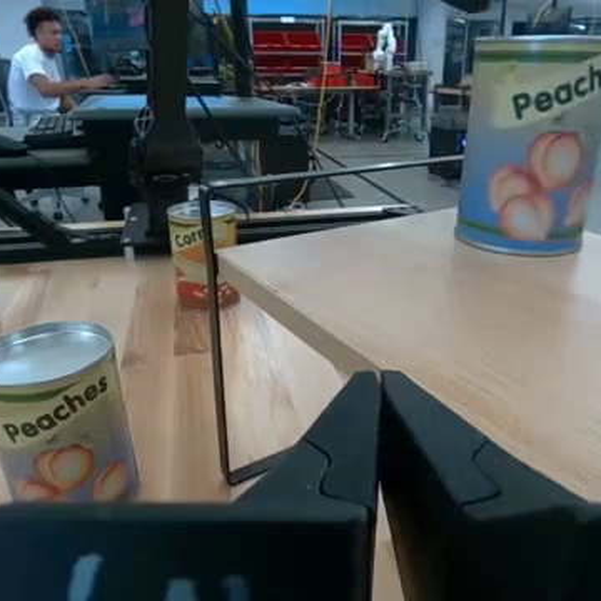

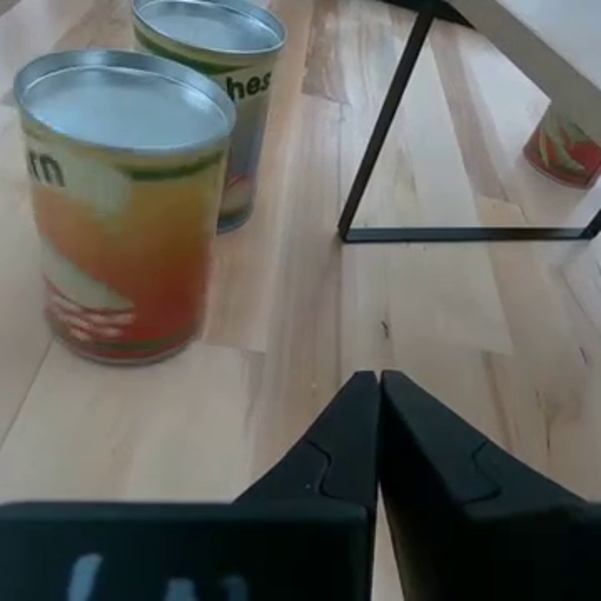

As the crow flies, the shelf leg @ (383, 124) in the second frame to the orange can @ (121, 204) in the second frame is 14.1 cm.
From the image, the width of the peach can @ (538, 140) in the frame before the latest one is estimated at 5.8 cm.
